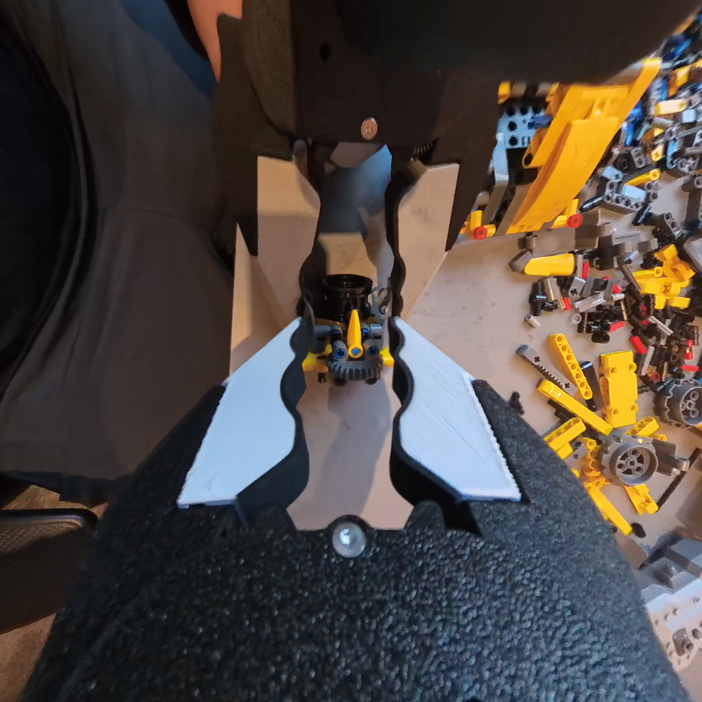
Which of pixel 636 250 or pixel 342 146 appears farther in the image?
pixel 636 250

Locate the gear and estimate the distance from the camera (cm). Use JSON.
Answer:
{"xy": [355, 370], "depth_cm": 14.6}

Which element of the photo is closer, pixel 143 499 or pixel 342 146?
pixel 143 499

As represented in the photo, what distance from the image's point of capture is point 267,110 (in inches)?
3.65

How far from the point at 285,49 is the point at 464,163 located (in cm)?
7.3

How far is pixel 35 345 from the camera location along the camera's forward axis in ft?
0.750

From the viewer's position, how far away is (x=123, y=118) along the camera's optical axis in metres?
0.239

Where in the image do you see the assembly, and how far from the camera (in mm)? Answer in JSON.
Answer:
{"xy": [351, 342], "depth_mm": 147}

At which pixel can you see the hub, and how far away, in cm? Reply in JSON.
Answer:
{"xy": [345, 292], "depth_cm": 15.9}

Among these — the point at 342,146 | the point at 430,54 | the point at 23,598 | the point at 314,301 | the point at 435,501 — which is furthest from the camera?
the point at 23,598

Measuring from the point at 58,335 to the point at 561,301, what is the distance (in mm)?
390

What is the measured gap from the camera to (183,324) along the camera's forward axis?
0.862 ft

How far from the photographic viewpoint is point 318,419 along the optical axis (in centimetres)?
19.7

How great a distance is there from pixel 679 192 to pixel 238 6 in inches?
12.47

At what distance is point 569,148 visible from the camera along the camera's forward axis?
0.139 meters

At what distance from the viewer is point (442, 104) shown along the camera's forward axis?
99mm

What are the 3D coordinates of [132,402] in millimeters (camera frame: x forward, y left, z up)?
(254, 189, -44)

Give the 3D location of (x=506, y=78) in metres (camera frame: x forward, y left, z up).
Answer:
(0.043, -0.023, 0.040)

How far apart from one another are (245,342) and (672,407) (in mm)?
321

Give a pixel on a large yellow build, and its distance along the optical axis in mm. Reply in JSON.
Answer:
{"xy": [569, 152], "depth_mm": 140}

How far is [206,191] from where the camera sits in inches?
10.64
